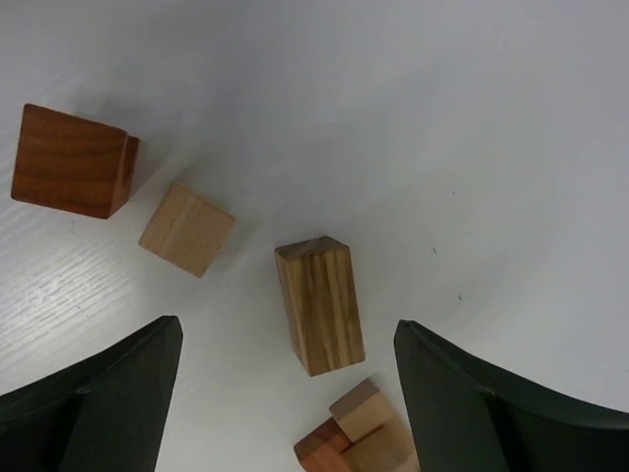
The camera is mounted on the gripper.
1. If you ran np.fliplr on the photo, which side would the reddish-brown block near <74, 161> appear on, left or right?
Right.
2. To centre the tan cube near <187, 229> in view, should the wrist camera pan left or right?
Left.
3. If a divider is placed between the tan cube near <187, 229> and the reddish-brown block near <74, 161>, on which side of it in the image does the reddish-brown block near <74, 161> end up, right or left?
Left.
